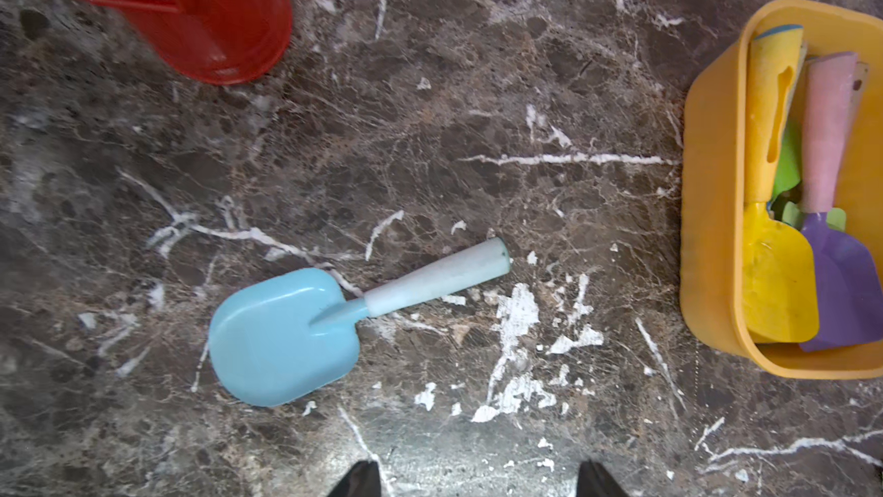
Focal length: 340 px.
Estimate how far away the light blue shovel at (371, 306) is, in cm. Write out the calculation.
Real span ≈ 20.1 cm
Edge pixels: (212, 364), (509, 257)
Span in pixels = √((509 − 212)² + (364 − 257)²) = 316 px
Distance from the camera = focal length × real span ÷ span in pixels = 340 × 20.1 ÷ 316 = 21.6 cm
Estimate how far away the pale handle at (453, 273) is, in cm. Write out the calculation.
Real span ≈ 10.1 cm
Edge pixels: (367, 308), (508, 252)
Span in pixels = √((508 − 367)² + (308 − 252)²) = 152 px
Distance from the camera = focal length × real span ÷ span in pixels = 340 × 10.1 ÷ 152 = 22.6 cm
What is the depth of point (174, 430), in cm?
22.1
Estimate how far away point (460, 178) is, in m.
0.258
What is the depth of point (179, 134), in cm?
22.4
